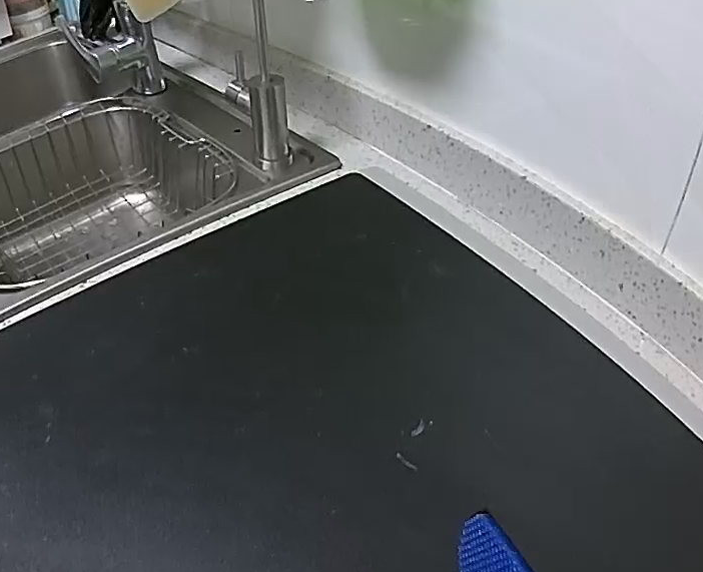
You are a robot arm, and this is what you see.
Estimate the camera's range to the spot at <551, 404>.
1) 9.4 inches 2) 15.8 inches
2
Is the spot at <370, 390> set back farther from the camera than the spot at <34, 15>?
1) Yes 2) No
2
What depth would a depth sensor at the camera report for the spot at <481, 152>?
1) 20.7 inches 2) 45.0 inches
1
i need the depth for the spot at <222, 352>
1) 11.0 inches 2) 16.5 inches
2
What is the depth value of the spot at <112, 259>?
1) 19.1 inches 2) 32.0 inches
1
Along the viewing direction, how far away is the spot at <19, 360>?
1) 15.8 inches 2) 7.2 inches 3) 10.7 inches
1
